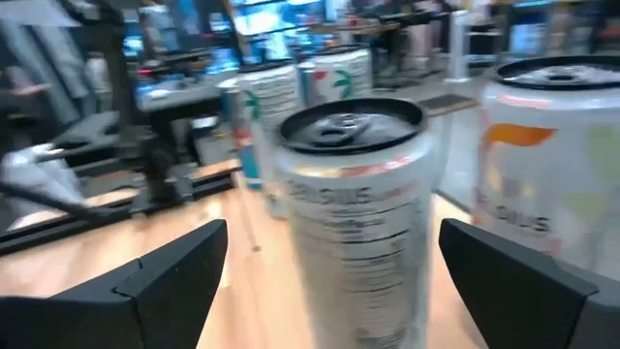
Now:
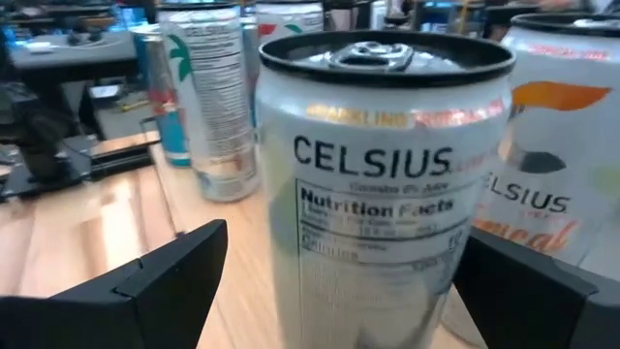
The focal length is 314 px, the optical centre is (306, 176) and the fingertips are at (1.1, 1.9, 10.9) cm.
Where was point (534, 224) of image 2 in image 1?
[525, 240]
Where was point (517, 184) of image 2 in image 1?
[504, 206]
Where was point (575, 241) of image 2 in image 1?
[567, 257]
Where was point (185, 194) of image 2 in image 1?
[258, 212]
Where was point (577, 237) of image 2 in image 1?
[567, 250]
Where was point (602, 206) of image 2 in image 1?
[580, 225]
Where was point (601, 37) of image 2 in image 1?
[542, 90]
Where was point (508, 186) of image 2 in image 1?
[497, 208]
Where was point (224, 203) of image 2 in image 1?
[283, 219]
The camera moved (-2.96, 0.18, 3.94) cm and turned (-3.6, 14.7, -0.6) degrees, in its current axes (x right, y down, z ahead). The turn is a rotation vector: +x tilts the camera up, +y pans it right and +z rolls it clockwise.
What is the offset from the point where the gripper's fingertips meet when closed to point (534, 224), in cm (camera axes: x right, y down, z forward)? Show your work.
In image 1: (525, 240)
Lens distortion: small
Corrected for the turn = (525, 240) rotated by (3.6, -14.7, 0.6) degrees = (420, 215)
Disparity in x = 420 - 534 = -114 px
Pixels from centre = 420 - 306 = 114 px
Depth = (focal length * move right - pixels from centre * move ahead) / disparity = (314 * (-2.96) - 114 * 3.94) / (-114) = (-929.44 - 449.16) / (-114) = -1378.6 / (-114) = 12.1 cm
Right of the camera = (x - centre x) * depth / focal length = (534 - 306) * 12.1 / 314 = 8.8 cm
Down from the camera = (y - centre y) * depth / focal length = (224 - 176) * 12.1 / 314 = 1.8 cm
From the fingertips = (right, down, depth) - fingertips = (8.8, 1.8, 12.1) - (1.1, 1.9, 10.9) = (7.7, -0.1, 1.2) cm
Between the fingers? no
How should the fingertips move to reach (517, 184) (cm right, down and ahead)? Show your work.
In image 1: (504, 206)
Lens distortion: small
Corrected for the turn = (504, 206) rotated by (3.6, -14.7, 0.6) degrees = (405, 185)
Disparity in x = 405 - 517 = -112 px
Pixels from centre = 405 - 306 = 99 px
Depth = (focal length * move right - pixels from centre * move ahead) / disparity = (314 * (-2.96) - 99 * 3.94) / (-112) = (-929.44 - 390.06) / (-112) = -1319.5 / (-112) = 11.8 cm
Right of the camera = (x - centre x) * depth / focal length = (517 - 306) * 11.8 / 314 = 7.9 cm
Down from the camera = (y - centre y) * depth / focal length = (184 - 176) * 11.8 / 314 = 0.3 cm
From the fingertips = (right, down, depth) - fingertips = (7.9, 0.3, 11.8) - (1.1, 1.9, 10.9) = (6.8, -1.6, 0.9) cm
Between the fingers? no
